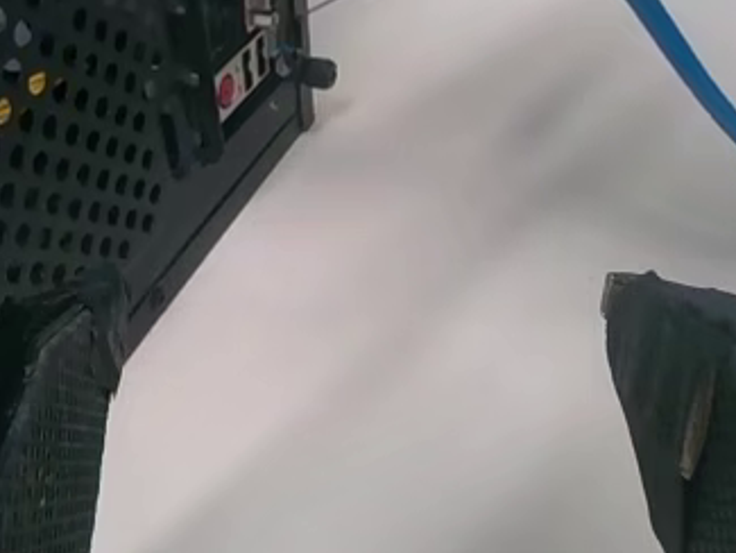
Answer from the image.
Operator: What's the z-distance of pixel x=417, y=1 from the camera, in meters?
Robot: About 0.346 m.
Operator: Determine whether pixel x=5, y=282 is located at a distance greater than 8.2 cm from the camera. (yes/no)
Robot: Yes.
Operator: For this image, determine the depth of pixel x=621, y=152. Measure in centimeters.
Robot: About 27.9 cm.
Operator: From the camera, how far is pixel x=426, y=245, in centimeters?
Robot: About 25.6 cm.
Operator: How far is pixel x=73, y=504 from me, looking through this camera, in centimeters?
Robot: About 8.3 cm.
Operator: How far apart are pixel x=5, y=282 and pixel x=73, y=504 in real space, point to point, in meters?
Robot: About 0.105 m.
